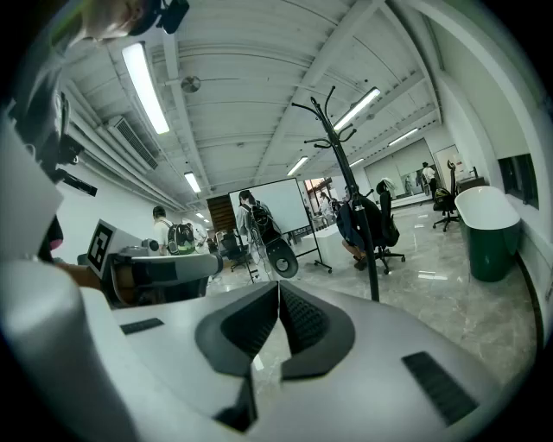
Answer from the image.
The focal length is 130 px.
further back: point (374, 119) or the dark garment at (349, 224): point (374, 119)
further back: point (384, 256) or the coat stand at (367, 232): point (384, 256)
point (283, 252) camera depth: 152 cm
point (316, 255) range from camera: 247 cm
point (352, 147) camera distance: 419 cm
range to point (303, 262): 279 cm
